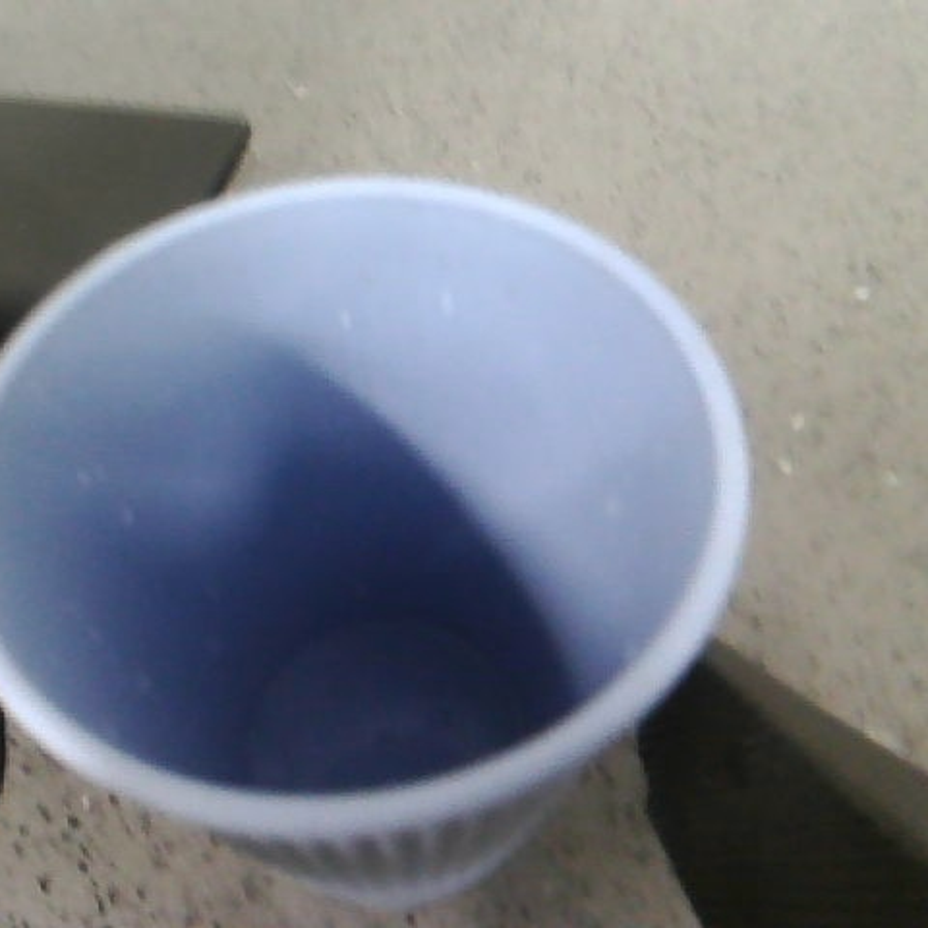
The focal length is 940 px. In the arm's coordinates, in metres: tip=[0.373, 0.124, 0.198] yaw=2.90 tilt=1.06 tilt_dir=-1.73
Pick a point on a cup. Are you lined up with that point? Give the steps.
Cup: pixel (345, 501)
Where the gripper would land if lowered vertically: (397, 864)
Error right in the image ~ 0.000 m
Error up in the image ~ 0.046 m
Image right, in the arm's axes = (cos(yaw), sin(yaw)) = (cos(2.90), sin(2.90)) = (-0.971, 0.239)
Image up, in the arm's axes = (-sin(yaw), cos(yaw)) = (-0.239, -0.971)
Move = error right * image right + error up * image up = 0.000 * (-0.971, 0.239) + 0.046 * (-0.239, -0.971) = (-0.011, -0.045) m
New position = tip + move = (0.373, 0.124) + (-0.011, -0.045) = (0.362, 0.079) m
Distance to move = sqrt((-0.011)**2 + (-0.045)**2) = 0.046 m
Lined up (within 0.02 m)? 0.046 >= 0.02, so no
